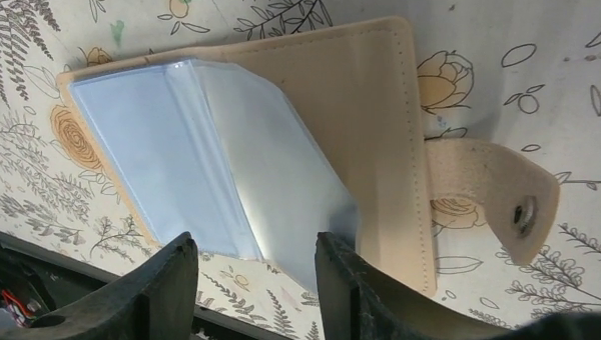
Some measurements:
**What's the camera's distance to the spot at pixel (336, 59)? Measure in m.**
~0.132 m

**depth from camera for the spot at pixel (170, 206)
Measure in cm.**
~20.1 cm

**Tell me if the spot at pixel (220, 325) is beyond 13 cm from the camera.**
Yes

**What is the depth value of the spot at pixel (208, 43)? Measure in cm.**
~15.6 cm

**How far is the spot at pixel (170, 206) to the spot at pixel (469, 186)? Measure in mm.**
~130 mm

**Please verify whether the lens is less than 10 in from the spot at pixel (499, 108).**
Yes

